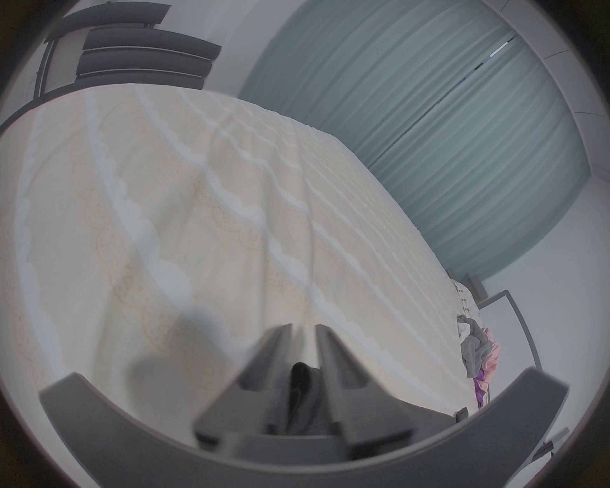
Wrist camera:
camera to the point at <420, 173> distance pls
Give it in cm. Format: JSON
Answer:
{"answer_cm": 111.9}
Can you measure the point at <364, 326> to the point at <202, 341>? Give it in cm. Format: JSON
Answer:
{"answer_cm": 14.4}
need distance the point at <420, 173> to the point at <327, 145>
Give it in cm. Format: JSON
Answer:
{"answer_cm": 103.0}
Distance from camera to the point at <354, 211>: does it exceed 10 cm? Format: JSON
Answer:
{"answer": true}
